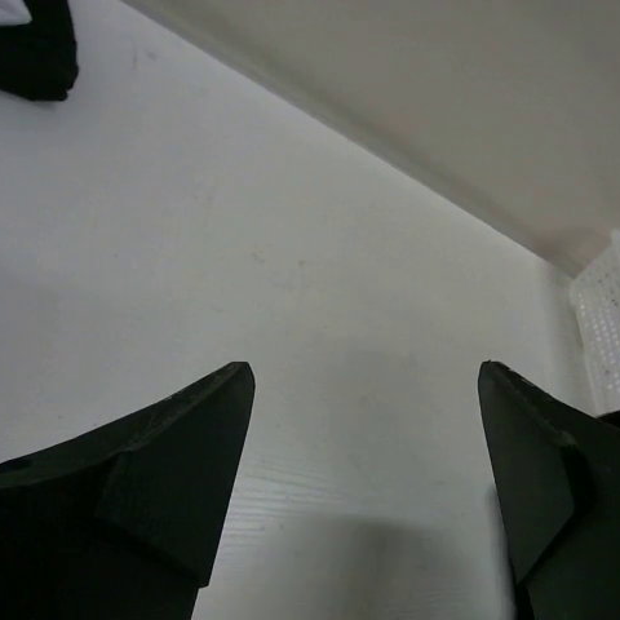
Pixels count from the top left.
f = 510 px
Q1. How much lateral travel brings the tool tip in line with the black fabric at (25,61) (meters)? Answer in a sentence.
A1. For the fingers to line up with the black fabric at (25,61), the hand should shift 0.223 meters left.

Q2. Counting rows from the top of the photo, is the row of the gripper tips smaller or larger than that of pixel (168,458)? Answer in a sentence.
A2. The row number is smaller for the gripper tips.

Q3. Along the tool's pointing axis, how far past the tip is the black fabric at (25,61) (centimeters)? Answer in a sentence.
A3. Only counting the approach direction, the black fabric at (25,61) is forward of the fingertip plane by 24.8 centimeters.

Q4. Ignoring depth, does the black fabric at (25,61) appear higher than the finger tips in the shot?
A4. Yes.

